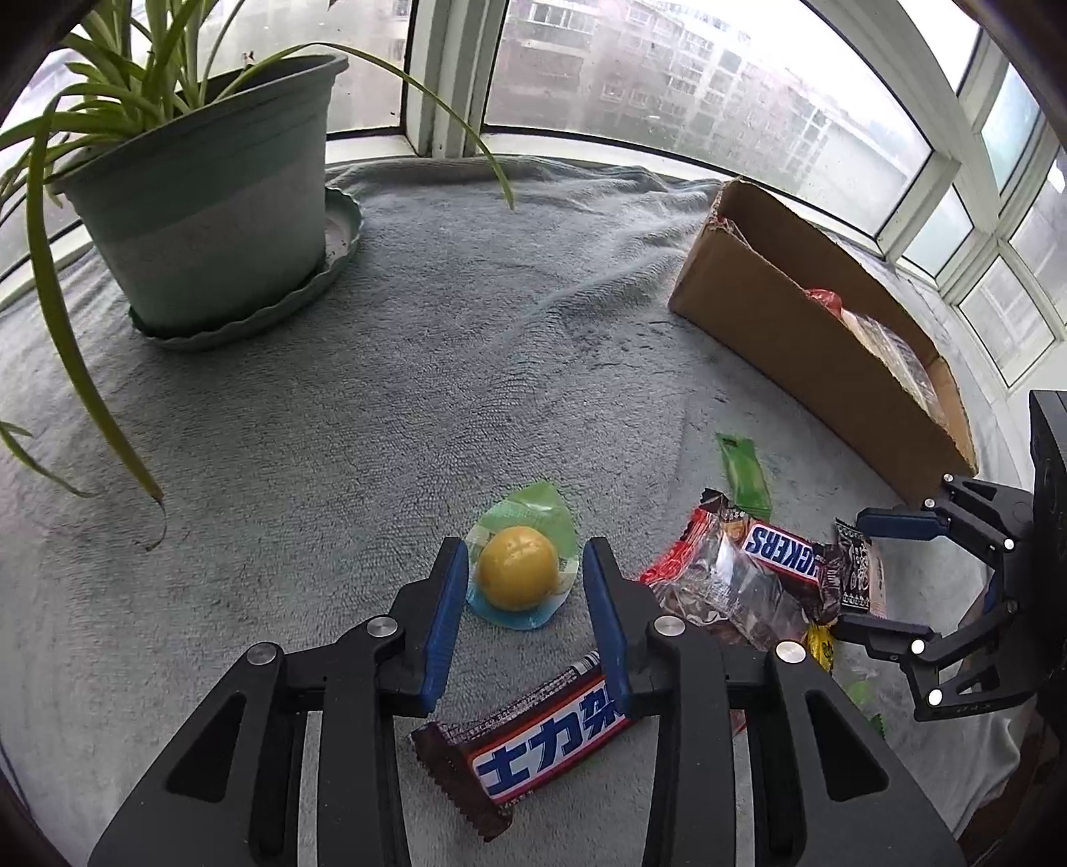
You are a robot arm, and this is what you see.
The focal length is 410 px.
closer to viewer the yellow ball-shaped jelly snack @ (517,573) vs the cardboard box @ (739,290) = yellow ball-shaped jelly snack
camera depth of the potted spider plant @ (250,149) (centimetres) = 9.2
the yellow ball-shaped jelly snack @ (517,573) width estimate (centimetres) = 2.7
